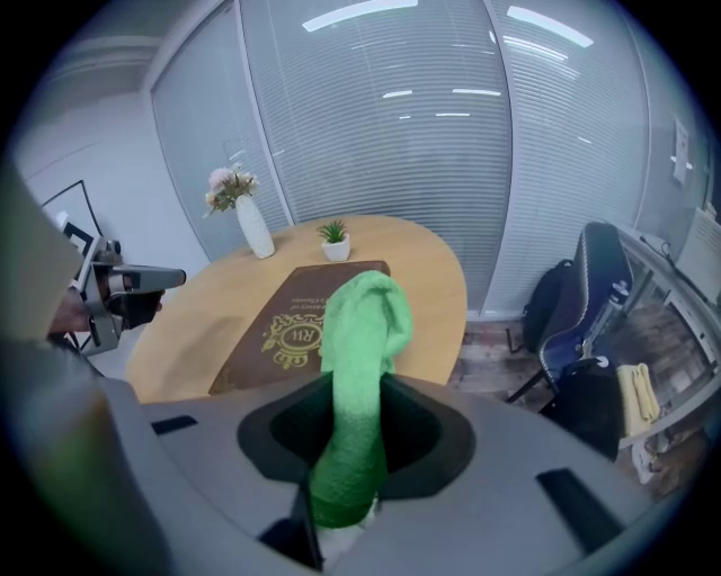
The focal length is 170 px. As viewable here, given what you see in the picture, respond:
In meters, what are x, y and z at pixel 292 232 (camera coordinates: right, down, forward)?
(-0.313, -0.254, 0.702)

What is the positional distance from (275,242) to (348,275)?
540 millimetres

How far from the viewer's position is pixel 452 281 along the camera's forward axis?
25.4 centimetres

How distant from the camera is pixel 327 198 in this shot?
0.770 meters

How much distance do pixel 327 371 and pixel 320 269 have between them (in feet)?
0.620

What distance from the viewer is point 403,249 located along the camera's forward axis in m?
0.371

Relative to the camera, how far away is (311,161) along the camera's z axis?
2.185 ft

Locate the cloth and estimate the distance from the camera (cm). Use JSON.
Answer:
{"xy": [363, 338], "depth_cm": 9.8}

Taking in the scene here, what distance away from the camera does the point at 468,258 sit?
2.594 ft

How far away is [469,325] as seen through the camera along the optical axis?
100.9 cm

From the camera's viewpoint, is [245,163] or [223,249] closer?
[245,163]

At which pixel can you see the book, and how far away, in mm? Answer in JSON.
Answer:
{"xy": [276, 331], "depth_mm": 169}

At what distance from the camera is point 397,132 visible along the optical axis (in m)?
0.530

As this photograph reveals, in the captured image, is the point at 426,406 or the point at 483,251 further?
the point at 483,251

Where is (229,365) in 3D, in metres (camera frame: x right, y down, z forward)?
(-0.136, 0.077, 0.139)

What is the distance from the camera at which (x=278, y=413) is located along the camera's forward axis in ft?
0.164

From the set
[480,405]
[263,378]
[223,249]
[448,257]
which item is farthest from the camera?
[223,249]

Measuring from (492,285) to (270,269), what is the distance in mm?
1078

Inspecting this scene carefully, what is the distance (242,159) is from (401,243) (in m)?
0.997
